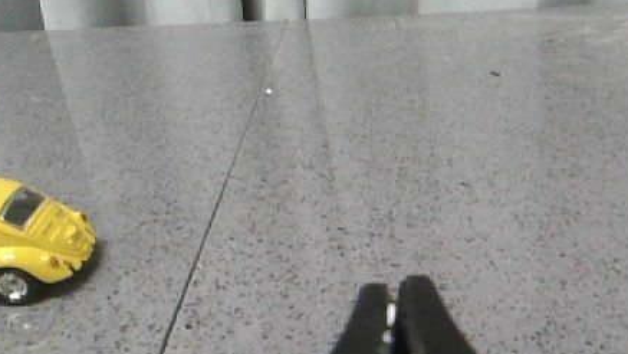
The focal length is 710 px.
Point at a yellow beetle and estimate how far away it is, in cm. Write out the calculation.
Pixel: (7, 239)
Edges: (15, 182), (15, 304)
Size in pixels = 304 − 182 = 122 px
Real size ≈ 4.9 cm
Depth = focal length × real size ÷ size in pixels = 710 × 4.9 ÷ 122 = 28.5 cm
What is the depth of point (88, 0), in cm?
68.1
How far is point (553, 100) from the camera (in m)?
0.46
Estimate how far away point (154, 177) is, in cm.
37.6
